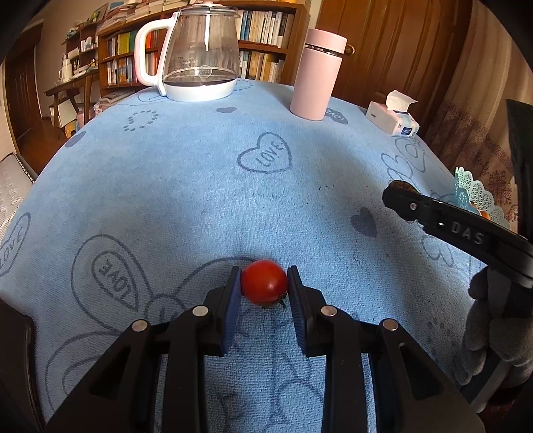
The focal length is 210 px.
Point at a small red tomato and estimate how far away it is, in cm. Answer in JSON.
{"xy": [265, 281], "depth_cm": 10.7}
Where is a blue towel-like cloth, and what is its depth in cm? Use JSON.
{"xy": [200, 187], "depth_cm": 16.9}
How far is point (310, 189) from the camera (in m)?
0.19
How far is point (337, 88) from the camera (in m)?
0.93
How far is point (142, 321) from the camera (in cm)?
6.4
